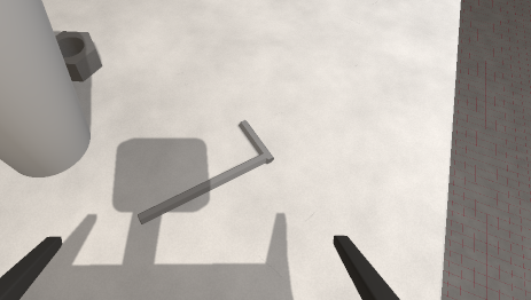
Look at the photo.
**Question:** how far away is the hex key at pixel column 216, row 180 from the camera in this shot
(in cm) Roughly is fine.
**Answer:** The camera is 19cm from the hex key at pixel column 216, row 180.

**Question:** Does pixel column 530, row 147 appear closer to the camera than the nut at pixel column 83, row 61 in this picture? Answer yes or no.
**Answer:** No

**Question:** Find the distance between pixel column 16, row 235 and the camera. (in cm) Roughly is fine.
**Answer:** That's 16cm.

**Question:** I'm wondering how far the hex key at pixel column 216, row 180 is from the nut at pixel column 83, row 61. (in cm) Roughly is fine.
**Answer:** They're about 12cm apart.

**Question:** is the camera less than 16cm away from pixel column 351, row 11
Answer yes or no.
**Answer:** No

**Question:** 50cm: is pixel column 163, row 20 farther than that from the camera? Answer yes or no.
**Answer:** No

